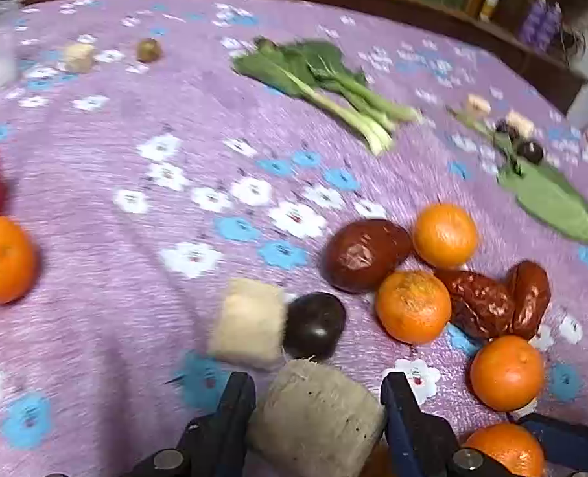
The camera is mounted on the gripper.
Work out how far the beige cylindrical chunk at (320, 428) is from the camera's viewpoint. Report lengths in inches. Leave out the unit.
4
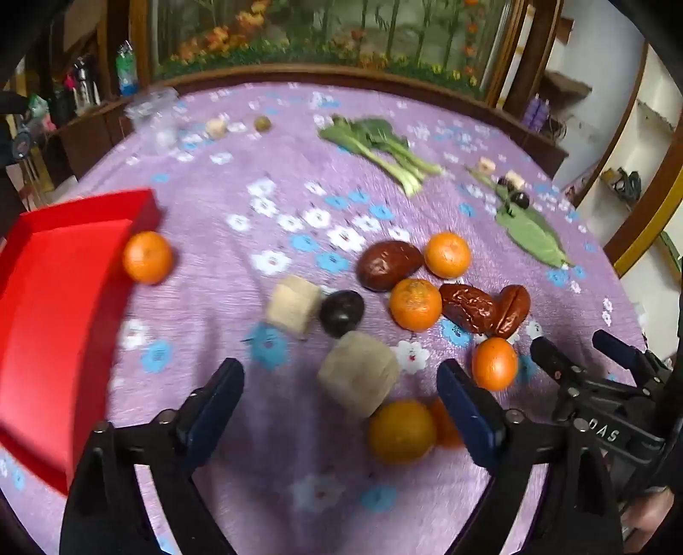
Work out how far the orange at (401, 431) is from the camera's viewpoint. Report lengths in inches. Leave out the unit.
4
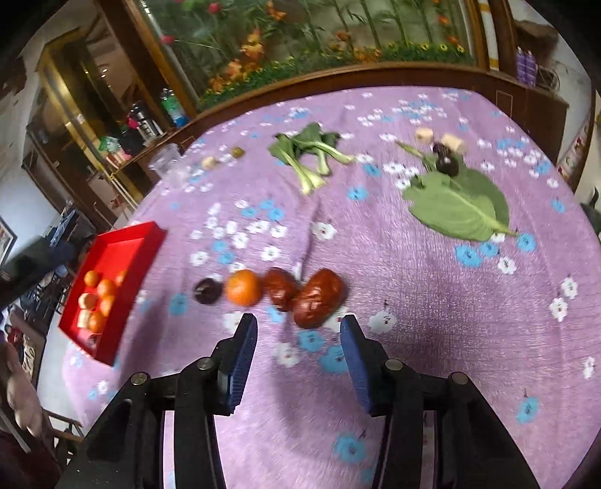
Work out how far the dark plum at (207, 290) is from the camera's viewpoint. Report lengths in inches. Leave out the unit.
8
